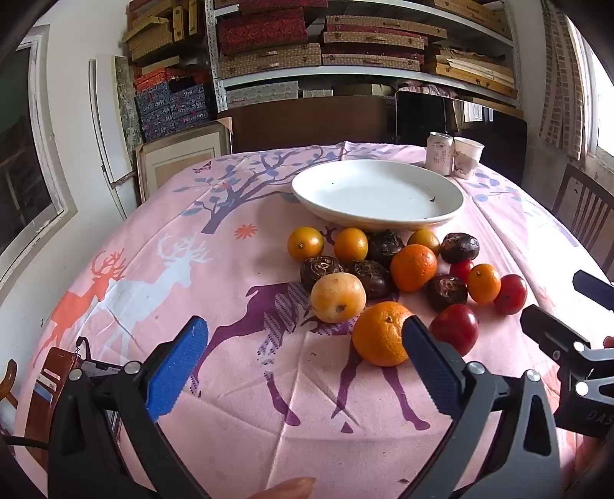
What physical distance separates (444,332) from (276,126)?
121.6cm

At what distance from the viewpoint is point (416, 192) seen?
351mm

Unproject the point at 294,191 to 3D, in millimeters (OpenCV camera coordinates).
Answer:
(-12, -79, 300)

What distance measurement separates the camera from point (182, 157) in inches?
43.89

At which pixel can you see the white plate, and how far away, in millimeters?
(378, 192), 361 millimeters

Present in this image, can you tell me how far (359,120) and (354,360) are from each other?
1.196 m

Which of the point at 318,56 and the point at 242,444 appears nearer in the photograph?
the point at 242,444

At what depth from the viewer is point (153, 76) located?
934 millimetres

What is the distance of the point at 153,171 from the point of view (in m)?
1.138

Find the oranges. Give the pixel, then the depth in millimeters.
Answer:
(380, 334), 137 millimeters

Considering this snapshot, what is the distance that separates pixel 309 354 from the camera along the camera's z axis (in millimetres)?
167

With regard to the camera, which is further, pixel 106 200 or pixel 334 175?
pixel 106 200

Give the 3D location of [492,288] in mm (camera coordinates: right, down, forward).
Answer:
(161, 30, 152)

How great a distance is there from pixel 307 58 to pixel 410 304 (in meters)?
1.229

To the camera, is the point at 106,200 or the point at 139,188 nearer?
the point at 106,200

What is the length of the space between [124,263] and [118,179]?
1.230 meters

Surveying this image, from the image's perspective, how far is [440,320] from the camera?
146mm

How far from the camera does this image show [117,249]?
0.954 ft

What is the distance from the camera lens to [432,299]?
0.180 m
